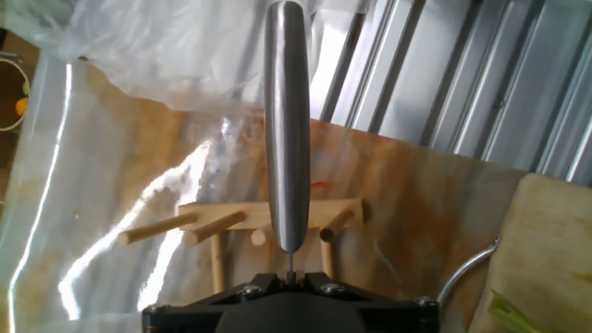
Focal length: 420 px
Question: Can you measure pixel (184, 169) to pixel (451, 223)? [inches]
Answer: 8.9 in.

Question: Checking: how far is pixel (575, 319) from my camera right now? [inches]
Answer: 11.3 in.

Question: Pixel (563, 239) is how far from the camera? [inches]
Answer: 11.3 in.

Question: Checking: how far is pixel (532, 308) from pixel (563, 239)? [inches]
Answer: 2.1 in.

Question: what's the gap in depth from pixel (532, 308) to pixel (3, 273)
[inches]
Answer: 4.3 in.

